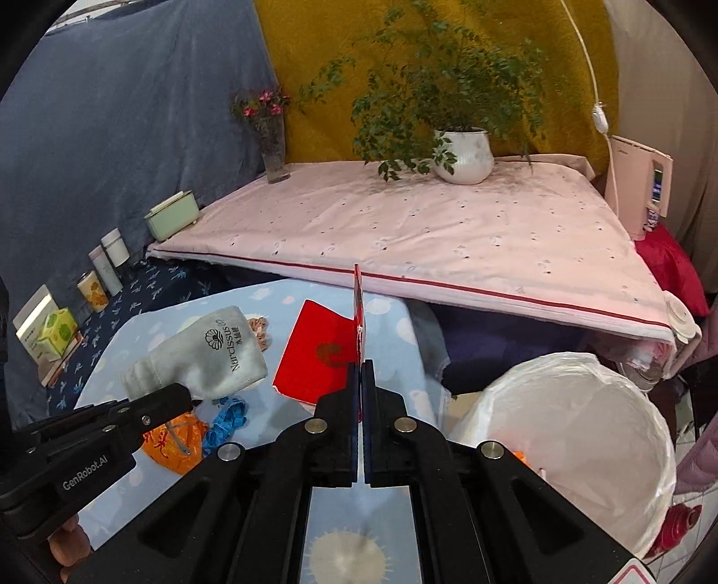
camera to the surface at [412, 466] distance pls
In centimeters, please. 6.7 cm
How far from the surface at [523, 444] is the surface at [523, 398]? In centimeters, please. 12.3 cm
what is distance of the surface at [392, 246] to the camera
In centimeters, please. 41.9 cm
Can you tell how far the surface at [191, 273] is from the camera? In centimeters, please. 70.6 cm
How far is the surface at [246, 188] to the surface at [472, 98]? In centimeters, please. 94.1 cm
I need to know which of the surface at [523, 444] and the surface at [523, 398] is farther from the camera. The surface at [523, 444]
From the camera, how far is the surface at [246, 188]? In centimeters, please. 103.2 cm
